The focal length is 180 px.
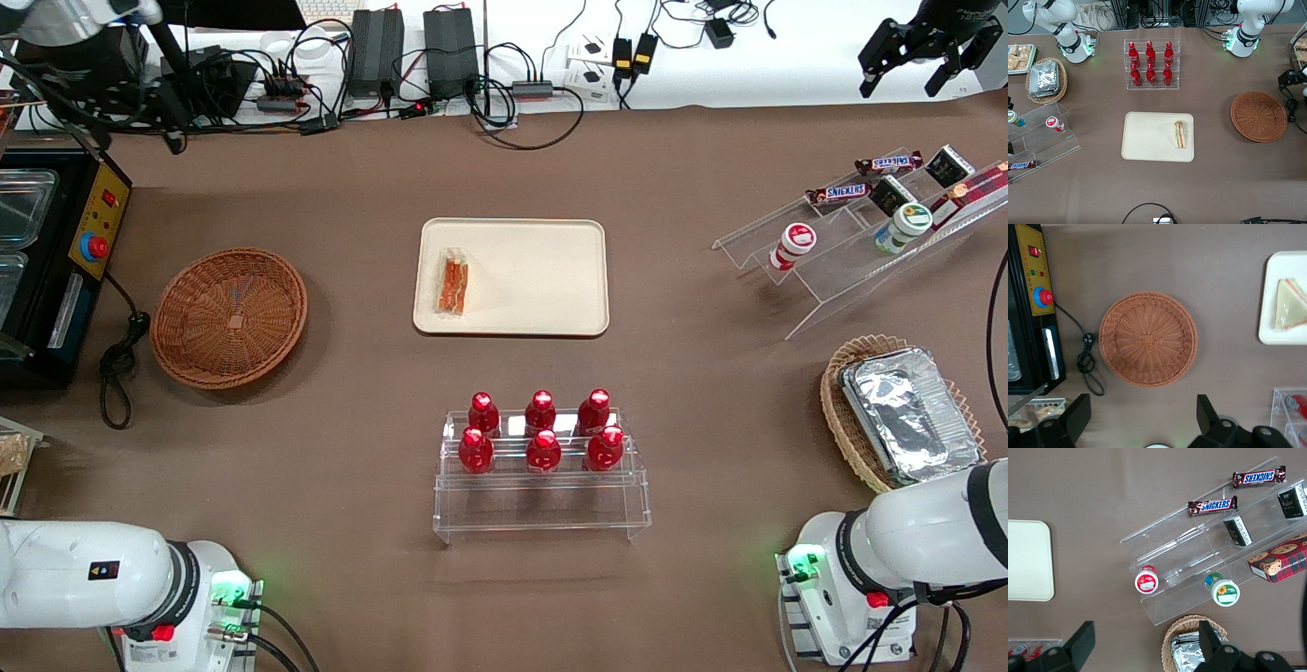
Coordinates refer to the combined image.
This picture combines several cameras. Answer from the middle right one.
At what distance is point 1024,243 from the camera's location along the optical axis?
45.7 centimetres

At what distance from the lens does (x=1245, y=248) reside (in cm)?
51.6

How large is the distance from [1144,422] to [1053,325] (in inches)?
17.99

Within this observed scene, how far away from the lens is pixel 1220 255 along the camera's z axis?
523 mm

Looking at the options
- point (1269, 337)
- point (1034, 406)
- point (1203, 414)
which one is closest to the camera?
point (1203, 414)

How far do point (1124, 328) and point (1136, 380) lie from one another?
0.563ft

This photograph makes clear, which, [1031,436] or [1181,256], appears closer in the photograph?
[1031,436]

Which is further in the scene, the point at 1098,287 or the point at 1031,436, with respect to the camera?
the point at 1098,287

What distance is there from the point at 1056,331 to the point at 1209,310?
1.602ft

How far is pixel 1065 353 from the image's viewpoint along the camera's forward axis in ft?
2.03

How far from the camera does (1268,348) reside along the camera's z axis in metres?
0.58

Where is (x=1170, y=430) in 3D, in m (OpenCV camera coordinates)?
(0.043, 0.342, 0.666)

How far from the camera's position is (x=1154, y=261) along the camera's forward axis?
537mm

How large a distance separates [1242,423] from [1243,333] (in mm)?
330

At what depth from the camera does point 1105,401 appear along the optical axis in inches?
25.77

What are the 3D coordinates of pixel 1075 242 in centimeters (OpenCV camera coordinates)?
(-25.1, -28.6, 53.8)

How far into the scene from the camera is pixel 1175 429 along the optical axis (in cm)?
66.3

